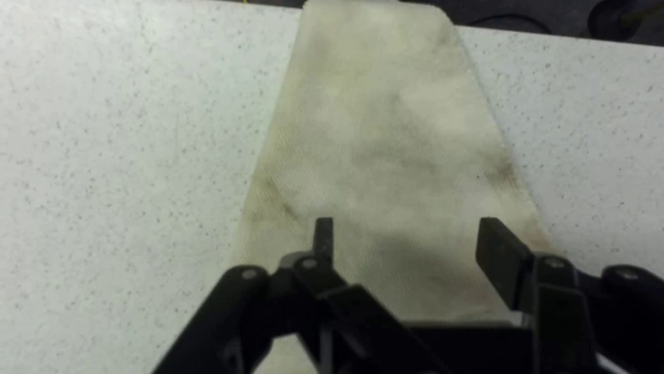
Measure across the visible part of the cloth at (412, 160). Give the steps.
Physical span ≈ 17.0 cm
Endpoints: (272, 117), (530, 197)
Apparent span = √((530 − 272)² + (197 − 117)²) = 270 px
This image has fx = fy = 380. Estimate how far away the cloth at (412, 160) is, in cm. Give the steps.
Depth = focal length × physical span ÷ apparent span = 380 × 17.0 ÷ 270 = 23.9 cm
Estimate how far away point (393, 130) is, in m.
0.231
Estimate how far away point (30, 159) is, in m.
0.236
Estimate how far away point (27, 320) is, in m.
0.253
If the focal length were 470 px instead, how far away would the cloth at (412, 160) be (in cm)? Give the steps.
Depth = focal length × physical span ÷ apparent span = 470 × 17.0 ÷ 270 = 29.6 cm
